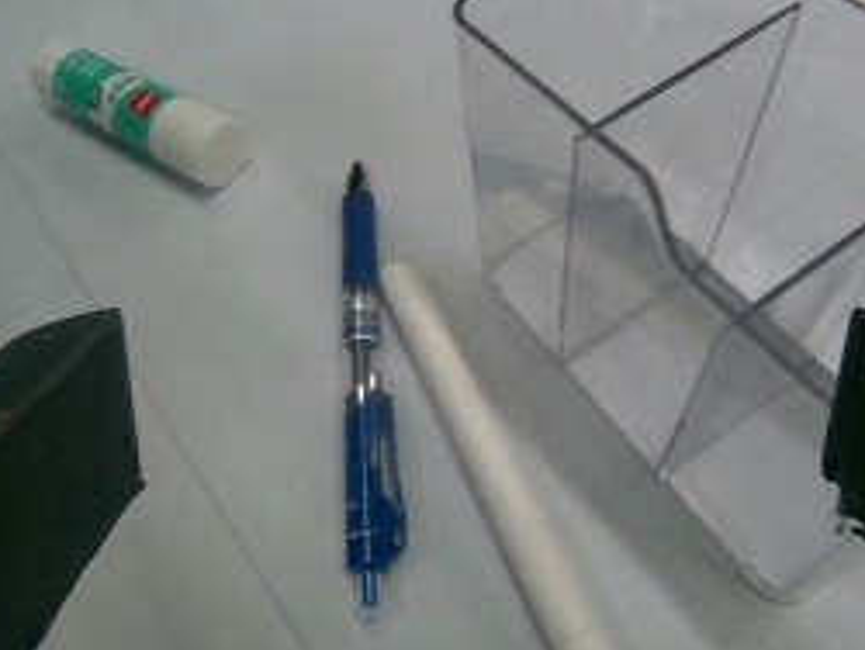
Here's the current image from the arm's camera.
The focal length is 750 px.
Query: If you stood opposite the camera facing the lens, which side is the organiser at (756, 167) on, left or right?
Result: left
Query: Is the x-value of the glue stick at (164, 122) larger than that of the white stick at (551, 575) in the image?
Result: no
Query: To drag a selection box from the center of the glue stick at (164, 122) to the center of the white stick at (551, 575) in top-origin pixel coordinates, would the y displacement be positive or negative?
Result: positive
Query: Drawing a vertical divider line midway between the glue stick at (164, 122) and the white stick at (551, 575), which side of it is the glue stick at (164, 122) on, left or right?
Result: left
